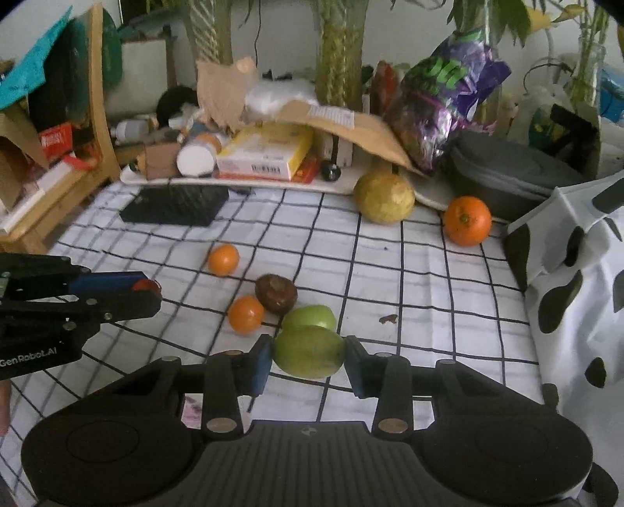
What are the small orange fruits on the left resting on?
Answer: A checked tablecloth
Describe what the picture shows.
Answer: A black two-jawed gripper reaches towards green fruit on a checked cloth, with other fruit nearby and a clutter of packages and vases behind.
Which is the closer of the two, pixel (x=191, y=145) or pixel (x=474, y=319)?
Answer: Pixel (x=474, y=319) is closest.
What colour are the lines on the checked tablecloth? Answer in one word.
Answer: Black
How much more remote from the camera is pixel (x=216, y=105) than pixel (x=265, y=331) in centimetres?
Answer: Around 13.1 centimetres, I think.
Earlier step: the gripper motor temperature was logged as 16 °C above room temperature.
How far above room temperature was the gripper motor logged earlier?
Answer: It was logged as 16 °C above room temperature.
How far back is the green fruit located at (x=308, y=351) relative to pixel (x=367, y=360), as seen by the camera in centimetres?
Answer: About 2.7 centimetres further away.
